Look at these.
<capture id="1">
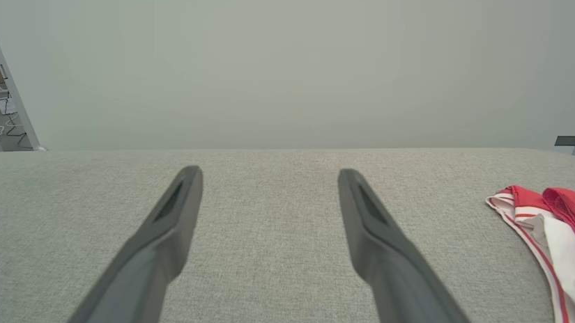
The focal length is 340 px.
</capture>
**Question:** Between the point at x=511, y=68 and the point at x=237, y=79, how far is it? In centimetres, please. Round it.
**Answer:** 48 centimeters

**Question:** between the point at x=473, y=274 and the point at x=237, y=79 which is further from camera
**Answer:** the point at x=237, y=79

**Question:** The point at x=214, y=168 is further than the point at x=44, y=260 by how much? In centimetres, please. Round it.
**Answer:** 15 centimeters

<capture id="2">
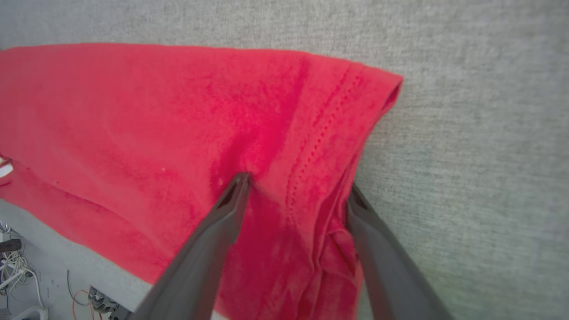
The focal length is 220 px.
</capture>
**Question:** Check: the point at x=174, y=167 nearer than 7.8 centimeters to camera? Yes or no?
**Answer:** no

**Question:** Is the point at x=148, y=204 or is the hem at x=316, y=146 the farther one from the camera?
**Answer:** the point at x=148, y=204

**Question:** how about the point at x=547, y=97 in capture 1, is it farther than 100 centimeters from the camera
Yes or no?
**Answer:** no

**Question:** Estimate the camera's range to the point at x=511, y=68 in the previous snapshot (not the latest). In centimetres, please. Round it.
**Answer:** 60 centimeters

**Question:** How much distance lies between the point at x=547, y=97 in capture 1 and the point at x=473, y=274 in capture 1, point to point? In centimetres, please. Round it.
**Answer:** 50 centimeters

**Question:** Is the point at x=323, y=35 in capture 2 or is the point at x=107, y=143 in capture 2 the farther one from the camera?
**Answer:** the point at x=107, y=143 in capture 2

